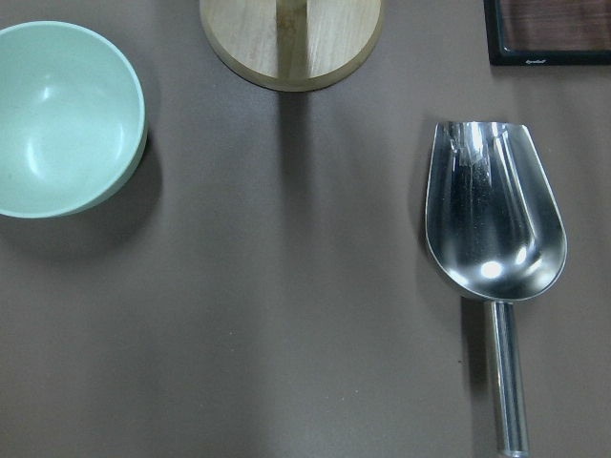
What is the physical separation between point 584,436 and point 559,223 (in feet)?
0.527

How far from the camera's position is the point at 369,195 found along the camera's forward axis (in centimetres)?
34.5

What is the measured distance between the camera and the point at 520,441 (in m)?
0.267

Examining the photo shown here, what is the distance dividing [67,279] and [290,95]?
220mm

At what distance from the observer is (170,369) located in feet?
1.049

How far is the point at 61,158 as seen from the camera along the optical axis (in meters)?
0.332

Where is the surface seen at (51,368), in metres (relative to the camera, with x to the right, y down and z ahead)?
(-0.184, 0.102, 0.317)

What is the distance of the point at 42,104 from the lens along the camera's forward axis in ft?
1.088

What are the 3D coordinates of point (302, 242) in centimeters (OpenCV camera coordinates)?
(-0.3, 1.2, 33.7)

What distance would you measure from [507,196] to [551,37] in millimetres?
147

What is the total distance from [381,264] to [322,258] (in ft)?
0.149

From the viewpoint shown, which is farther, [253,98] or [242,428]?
[253,98]

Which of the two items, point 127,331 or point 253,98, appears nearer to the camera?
point 127,331

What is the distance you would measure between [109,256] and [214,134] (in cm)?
12.2

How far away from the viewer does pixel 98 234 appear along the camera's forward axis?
13.08 inches

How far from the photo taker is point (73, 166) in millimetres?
332

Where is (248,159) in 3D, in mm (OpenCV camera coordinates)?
(-45, -53, 345)

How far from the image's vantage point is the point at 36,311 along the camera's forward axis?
1.057ft

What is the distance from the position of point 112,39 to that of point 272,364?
0.941 feet

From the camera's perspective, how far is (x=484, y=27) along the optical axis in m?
0.370
